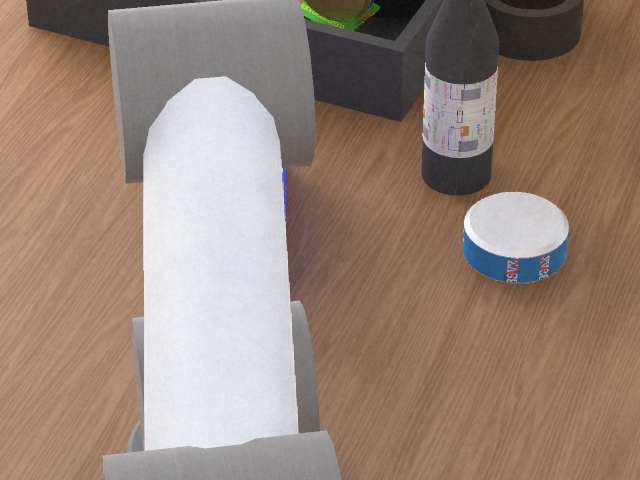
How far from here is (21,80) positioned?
1974mm

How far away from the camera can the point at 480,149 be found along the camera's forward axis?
1.817 m

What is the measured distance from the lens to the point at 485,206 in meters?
1.772

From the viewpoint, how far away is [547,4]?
2.055 metres

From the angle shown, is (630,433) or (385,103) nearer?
(630,433)

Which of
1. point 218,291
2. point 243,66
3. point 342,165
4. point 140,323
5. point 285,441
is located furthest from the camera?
point 342,165

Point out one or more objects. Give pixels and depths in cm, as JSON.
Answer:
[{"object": "can", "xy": [515, 237], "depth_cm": 174.1}]

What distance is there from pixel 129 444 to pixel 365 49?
1.604 ft

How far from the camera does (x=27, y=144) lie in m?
1.898

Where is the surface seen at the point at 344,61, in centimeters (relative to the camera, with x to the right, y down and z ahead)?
(2.2, -15.7, 190.9)

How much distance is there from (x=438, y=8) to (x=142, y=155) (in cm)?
66.0

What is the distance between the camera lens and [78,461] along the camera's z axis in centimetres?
159.4

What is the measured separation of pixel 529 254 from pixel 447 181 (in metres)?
0.135

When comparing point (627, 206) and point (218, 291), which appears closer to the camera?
point (218, 291)

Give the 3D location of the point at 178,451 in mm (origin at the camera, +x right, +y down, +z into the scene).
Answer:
(-74, 110, 1127)

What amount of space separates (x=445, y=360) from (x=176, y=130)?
1.481ft

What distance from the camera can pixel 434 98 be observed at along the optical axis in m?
1.789

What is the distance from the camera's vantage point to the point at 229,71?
132.4cm
